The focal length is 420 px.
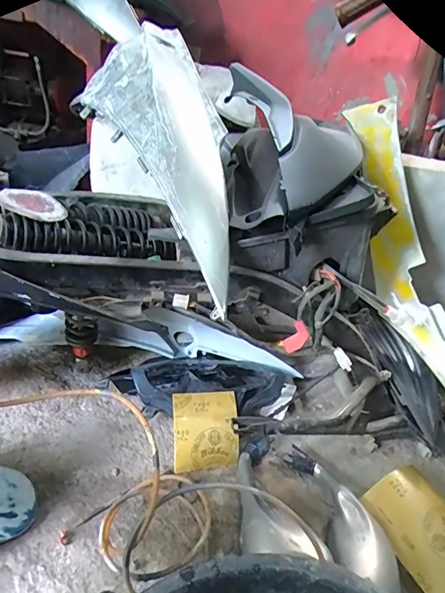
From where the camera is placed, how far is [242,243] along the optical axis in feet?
1.829

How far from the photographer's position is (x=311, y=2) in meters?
1.381

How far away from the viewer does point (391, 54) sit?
140.6cm

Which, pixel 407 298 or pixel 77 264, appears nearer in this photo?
pixel 77 264

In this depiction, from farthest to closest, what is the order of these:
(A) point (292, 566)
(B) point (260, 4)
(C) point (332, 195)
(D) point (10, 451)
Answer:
(B) point (260, 4) > (D) point (10, 451) > (C) point (332, 195) > (A) point (292, 566)

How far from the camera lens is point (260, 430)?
0.631 meters

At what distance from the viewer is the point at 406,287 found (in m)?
0.776

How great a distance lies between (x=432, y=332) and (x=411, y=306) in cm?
5.9

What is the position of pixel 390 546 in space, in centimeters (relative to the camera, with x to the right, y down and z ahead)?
(24.6, 36.7, 61.7)

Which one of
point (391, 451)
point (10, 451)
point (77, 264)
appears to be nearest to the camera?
point (77, 264)

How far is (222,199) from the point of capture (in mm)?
549

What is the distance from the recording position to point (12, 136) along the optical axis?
138.2 cm

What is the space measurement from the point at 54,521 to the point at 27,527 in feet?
0.123

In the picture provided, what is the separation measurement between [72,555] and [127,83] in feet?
2.343

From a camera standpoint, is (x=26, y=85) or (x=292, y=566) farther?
(x=26, y=85)

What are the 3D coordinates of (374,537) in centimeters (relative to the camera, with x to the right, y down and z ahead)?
(22.7, 35.8, 62.6)

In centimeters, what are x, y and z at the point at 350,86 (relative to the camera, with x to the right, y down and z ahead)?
(45.3, -74.3, 148.7)

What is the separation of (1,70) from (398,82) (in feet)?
4.279

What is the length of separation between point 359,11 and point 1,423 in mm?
923

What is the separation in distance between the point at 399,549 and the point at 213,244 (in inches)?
21.27

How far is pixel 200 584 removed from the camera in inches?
17.49

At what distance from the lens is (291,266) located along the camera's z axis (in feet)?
1.946

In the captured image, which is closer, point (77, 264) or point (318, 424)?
point (77, 264)
